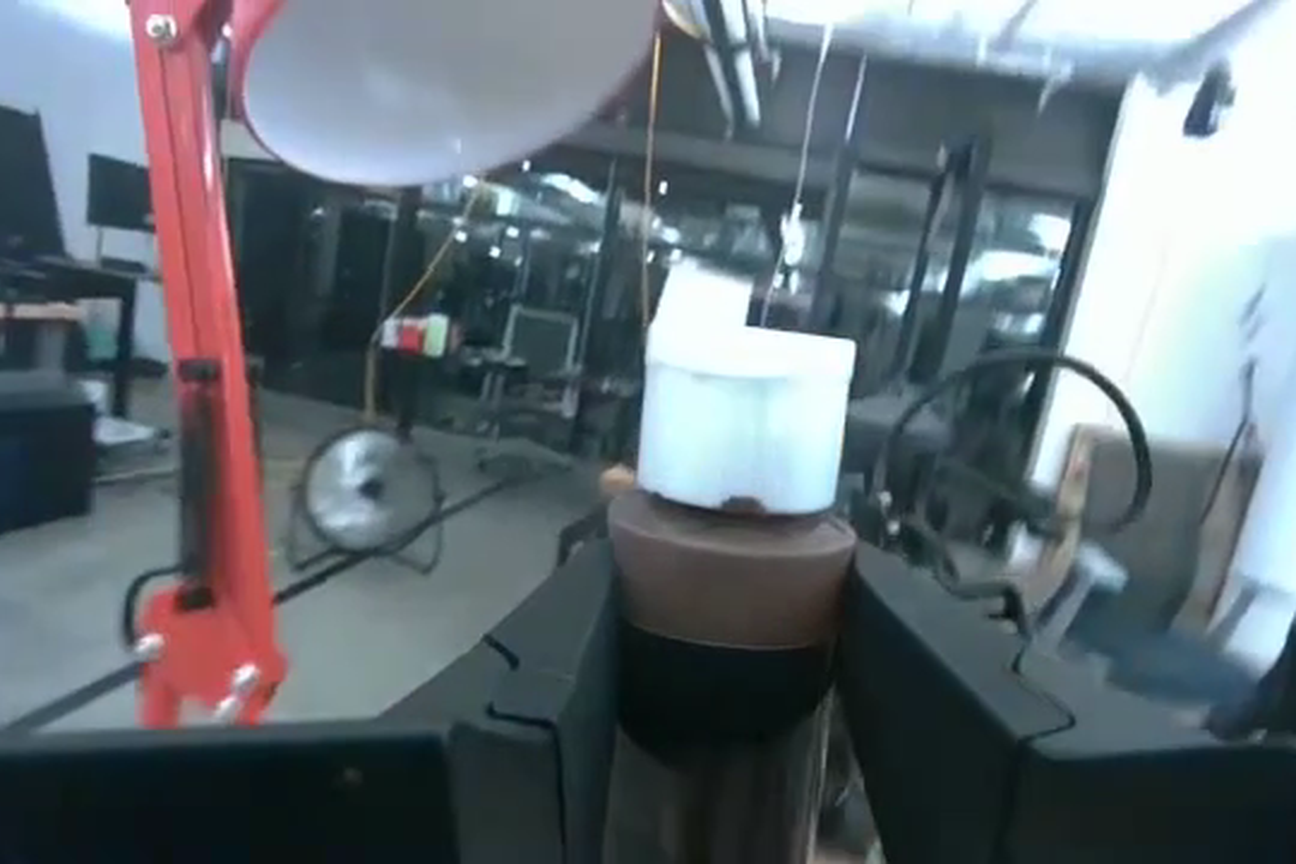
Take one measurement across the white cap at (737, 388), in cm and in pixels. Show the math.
Actual size ≈ 2.5 cm
Edges: (645, 376), (847, 404)
Size in pixels = √((847 − 645)² + (404 − 376)²) = 204 px
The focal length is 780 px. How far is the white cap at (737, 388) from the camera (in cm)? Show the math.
Depth = focal length × actual size / size in pixels = 780 × 2.5 / 204 = 9.6 cm
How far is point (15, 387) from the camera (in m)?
3.05
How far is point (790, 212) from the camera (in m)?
4.67
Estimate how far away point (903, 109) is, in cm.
460.0
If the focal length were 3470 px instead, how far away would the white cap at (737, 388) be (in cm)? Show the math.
Depth = focal length × actual size / size in pixels = 3470 × 2.5 / 204 = 42.5 cm
